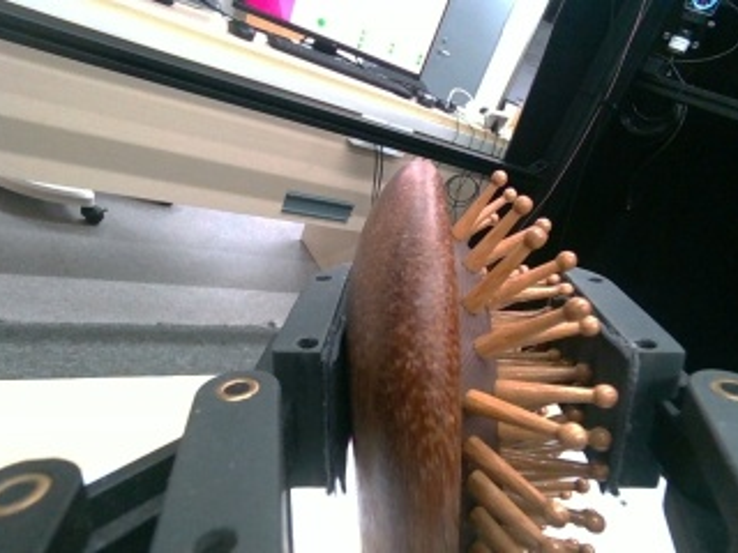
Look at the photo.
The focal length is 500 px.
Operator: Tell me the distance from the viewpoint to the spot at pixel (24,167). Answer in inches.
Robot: 44.8 in
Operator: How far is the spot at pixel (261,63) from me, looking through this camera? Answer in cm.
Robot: 117.8 cm
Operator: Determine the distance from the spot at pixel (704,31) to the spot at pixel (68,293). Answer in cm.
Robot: 172.1 cm
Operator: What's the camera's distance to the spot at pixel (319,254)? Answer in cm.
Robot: 197.8 cm
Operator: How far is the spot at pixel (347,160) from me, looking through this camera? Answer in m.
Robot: 1.403 m
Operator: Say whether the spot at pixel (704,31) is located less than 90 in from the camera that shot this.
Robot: Yes
